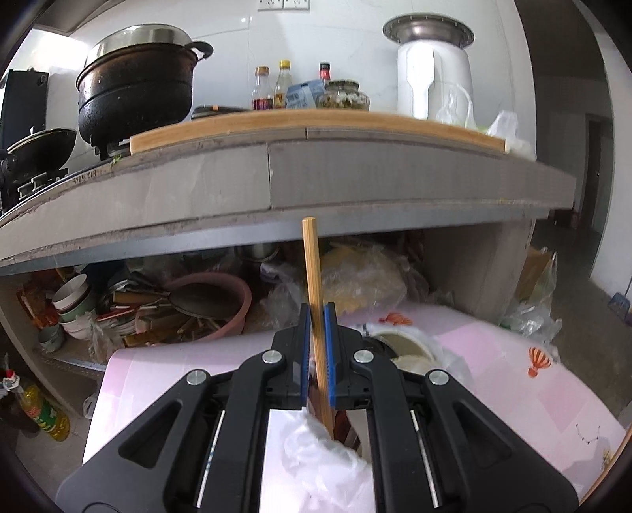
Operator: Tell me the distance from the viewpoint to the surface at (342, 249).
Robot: about 20 in
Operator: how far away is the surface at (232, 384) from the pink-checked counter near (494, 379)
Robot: about 15 in
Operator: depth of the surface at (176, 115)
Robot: about 14 in
